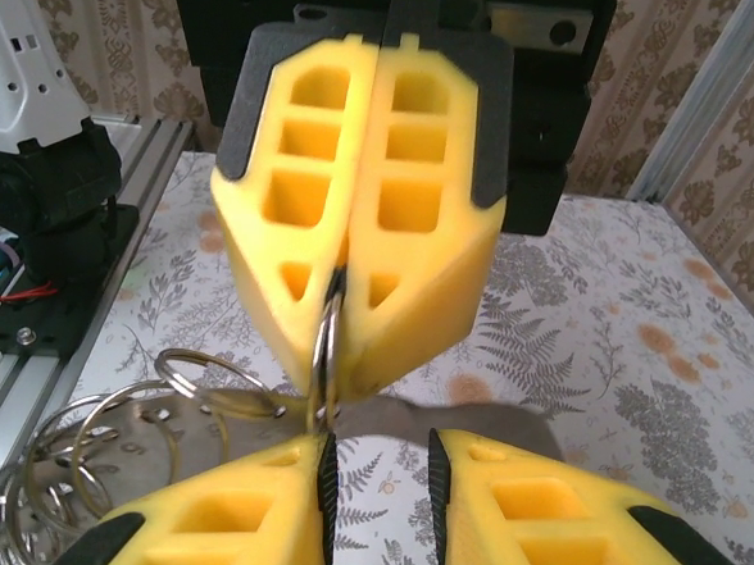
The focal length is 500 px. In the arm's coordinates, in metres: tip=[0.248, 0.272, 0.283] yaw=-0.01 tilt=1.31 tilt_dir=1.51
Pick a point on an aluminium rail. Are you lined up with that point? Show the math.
Aluminium rail: at (16, 382)
Spot straight below the gripper: below the image
Offset right in the image ≈ -0.229 m
Offset up in the image ≈ 0.186 m
Image right, in the arm's axes = (cos(yaw), sin(yaw)) = (cos(-0.01), sin(-0.01)) = (1.000, -0.010)
Image up, in the arm's axes = (-sin(yaw), cos(yaw)) = (0.010, 1.000)
Move = offset right × image right + offset up × image up = -0.229 × (1.000, -0.010) + 0.186 × (0.010, 1.000) = (-0.227, 0.188) m
New position = tip + move = (0.248, 0.272) + (-0.227, 0.188) = (0.021, 0.460) m
Distance to move = √((-0.227)² + 0.188²) = 0.295 m
Lined up (within 0.02 m)? 0.295 ≥ 0.02, so no
